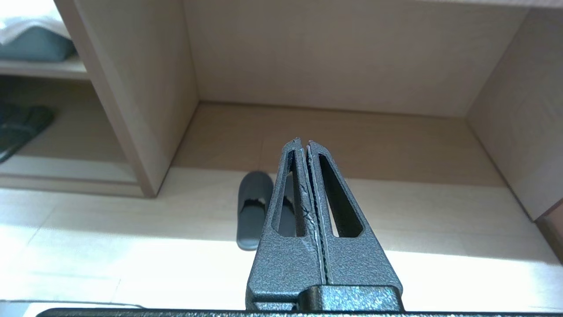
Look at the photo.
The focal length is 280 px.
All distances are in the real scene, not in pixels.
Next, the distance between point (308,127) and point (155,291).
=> 29.8 in
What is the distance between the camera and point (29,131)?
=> 36.5 in
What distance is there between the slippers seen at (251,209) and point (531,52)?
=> 39.8 in
